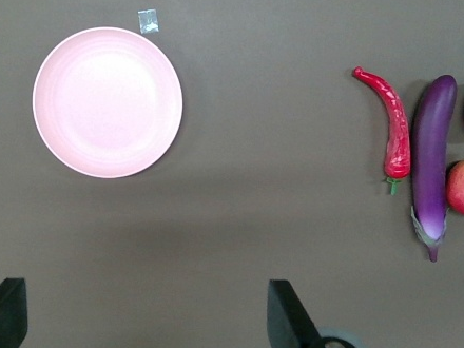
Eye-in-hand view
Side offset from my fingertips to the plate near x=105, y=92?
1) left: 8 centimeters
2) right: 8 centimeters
1
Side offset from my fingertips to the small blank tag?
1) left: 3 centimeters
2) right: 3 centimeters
1
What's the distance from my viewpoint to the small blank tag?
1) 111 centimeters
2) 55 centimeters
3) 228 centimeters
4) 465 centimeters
2
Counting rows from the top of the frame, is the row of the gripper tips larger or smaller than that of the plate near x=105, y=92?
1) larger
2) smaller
1
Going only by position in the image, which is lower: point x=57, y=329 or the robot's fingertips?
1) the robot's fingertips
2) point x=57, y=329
2
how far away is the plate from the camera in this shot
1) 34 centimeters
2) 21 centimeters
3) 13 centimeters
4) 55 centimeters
4
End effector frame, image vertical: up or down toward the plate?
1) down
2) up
2
